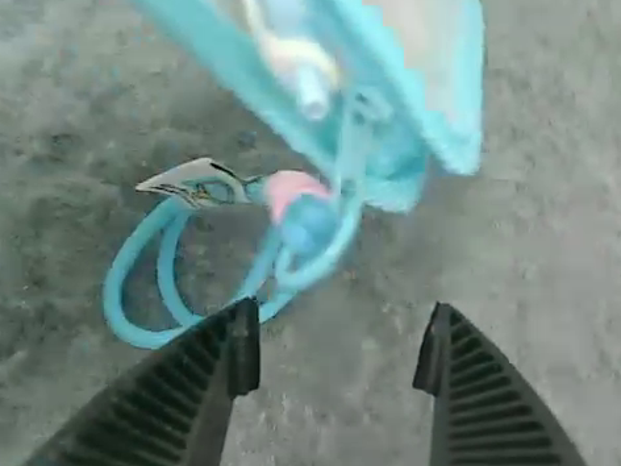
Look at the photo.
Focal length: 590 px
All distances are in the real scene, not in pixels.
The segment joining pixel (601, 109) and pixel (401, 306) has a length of 13.8 cm.
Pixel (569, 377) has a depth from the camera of 24.3 cm.
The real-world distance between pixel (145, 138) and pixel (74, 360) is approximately 8.0 cm.
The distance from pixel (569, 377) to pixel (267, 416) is 12.6 cm.
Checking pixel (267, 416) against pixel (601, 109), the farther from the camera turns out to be pixel (601, 109).
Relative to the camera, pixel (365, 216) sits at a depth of 23.4 cm.
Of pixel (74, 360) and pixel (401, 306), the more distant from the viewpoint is pixel (401, 306).
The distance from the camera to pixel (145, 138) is 21.4 cm.
